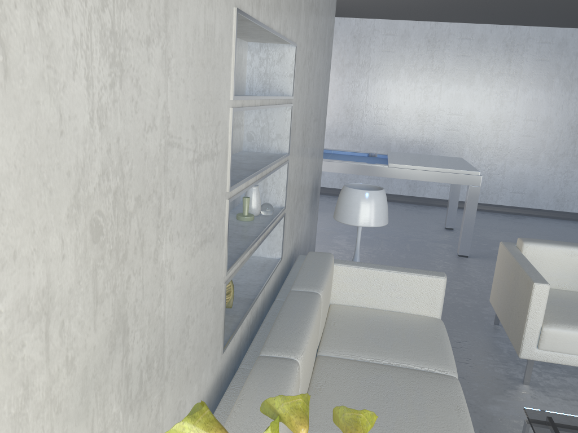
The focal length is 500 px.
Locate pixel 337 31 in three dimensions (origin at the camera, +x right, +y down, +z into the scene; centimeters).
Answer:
(68, -257, 693)

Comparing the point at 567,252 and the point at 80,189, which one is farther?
the point at 567,252

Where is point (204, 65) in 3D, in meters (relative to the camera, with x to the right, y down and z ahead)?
(-0.19, -0.33, 1.10)

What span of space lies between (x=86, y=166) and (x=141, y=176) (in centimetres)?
17

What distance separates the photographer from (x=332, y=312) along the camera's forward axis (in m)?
2.61

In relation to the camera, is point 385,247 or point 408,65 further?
point 408,65

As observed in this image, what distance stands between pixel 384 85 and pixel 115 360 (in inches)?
263

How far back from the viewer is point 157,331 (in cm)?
101

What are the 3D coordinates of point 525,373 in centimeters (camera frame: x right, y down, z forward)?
(129, 86, 274)

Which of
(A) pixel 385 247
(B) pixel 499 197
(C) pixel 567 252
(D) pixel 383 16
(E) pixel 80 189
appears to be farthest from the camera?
(B) pixel 499 197

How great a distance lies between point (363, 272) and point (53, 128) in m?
2.20

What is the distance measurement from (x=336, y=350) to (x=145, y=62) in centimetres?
169

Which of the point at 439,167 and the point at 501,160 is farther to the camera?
the point at 501,160

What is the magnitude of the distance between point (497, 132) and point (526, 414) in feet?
17.8

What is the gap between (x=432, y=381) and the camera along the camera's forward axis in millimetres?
2025

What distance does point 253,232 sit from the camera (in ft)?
6.30

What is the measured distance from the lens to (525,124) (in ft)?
22.2

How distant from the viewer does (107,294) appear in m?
0.80

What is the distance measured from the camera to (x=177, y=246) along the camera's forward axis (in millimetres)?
1068

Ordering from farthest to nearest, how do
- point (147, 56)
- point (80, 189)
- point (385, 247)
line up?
point (385, 247)
point (147, 56)
point (80, 189)

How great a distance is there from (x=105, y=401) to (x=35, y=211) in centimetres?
39

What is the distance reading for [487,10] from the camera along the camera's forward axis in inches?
221

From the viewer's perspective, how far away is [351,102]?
23.3ft
